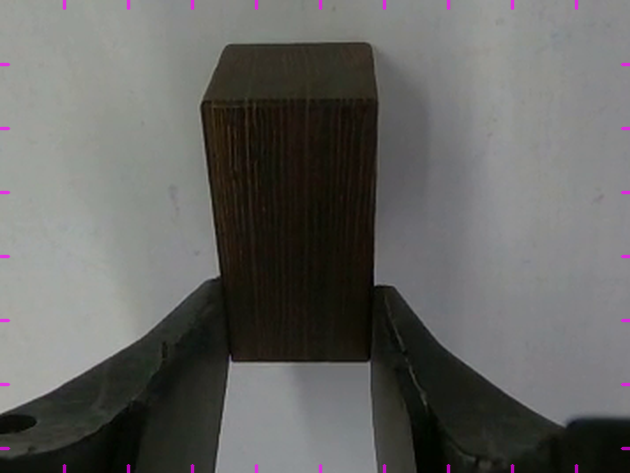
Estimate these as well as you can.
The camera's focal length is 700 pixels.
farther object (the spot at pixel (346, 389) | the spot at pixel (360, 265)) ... The spot at pixel (346, 389).
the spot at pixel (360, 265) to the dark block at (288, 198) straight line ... 2 cm.
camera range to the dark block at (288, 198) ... 13 cm.
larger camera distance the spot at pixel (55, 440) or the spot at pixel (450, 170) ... The spot at pixel (450, 170).
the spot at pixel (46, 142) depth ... 15 cm.
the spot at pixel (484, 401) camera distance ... 8 cm.
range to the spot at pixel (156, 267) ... 17 cm.
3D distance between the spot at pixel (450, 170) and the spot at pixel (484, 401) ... 8 cm.
